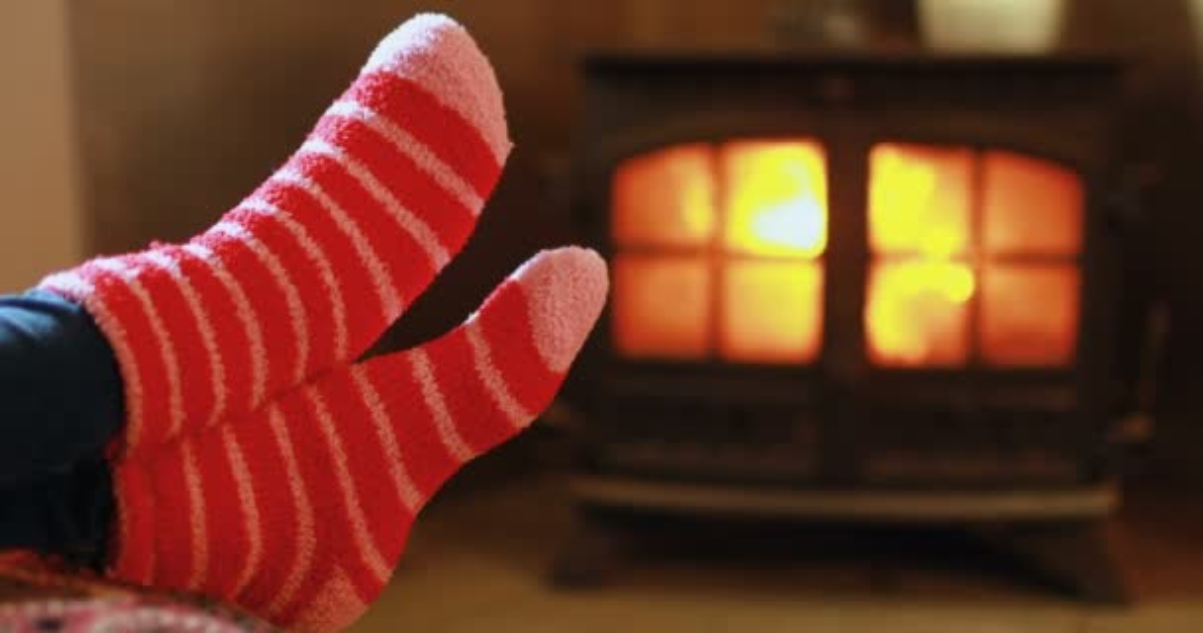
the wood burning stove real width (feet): 1.6
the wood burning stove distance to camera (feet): 6.7
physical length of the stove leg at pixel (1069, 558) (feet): 0.5
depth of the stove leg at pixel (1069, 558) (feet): 6.8
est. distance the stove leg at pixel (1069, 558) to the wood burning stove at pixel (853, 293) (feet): 1.0
